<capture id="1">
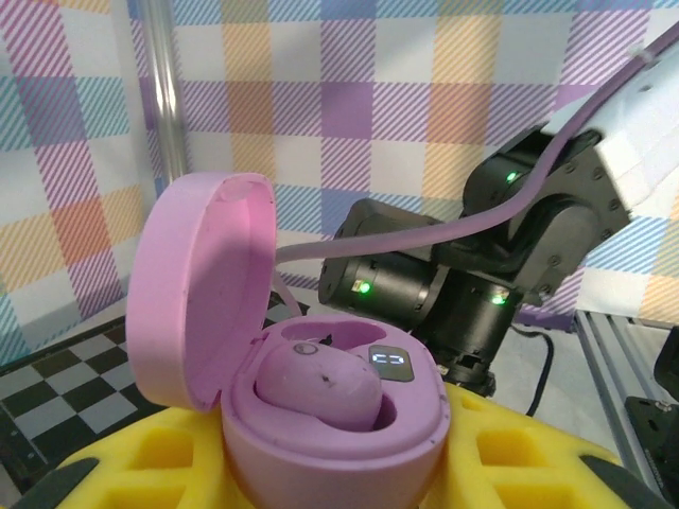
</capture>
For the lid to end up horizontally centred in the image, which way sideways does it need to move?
right
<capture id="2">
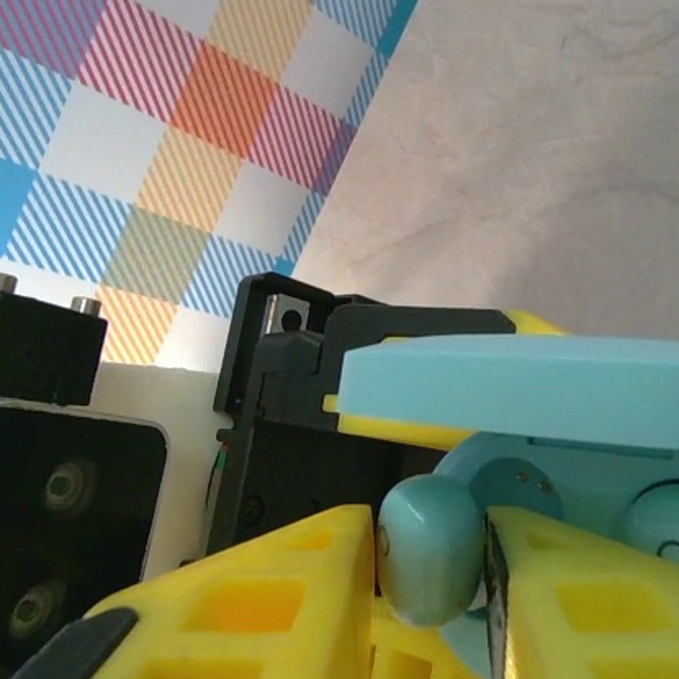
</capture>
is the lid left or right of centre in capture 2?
right
